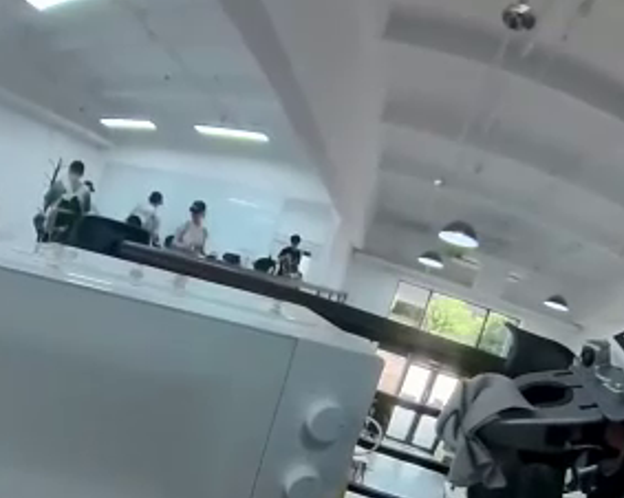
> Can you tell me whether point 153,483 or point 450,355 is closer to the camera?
The closer one is point 153,483.
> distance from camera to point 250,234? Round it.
I'd estimate 504 centimeters.
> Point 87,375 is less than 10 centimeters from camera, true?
no
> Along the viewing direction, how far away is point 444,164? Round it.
It's about 424 centimeters away.
